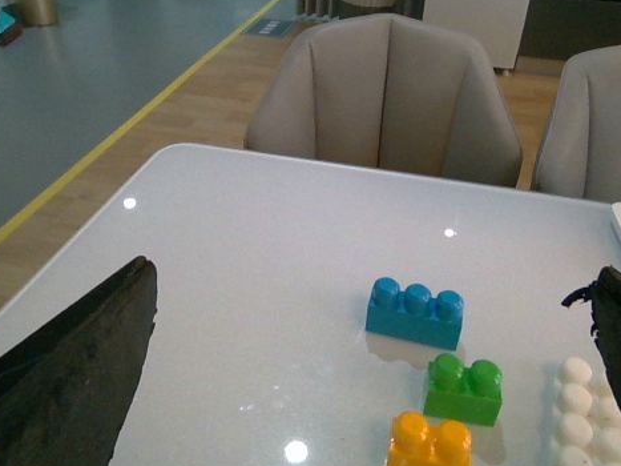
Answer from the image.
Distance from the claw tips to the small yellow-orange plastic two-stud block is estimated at 35.2 cm.
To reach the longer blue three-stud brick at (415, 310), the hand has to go right.
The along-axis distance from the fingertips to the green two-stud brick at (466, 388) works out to 21.7 cm.
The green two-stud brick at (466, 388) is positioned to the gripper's right.
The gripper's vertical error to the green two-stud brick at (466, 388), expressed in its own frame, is 31.4 cm down.
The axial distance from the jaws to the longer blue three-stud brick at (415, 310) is 30.0 cm.
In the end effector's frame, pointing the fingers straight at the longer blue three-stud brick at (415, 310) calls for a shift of 8.3 cm right and 30.8 cm down.
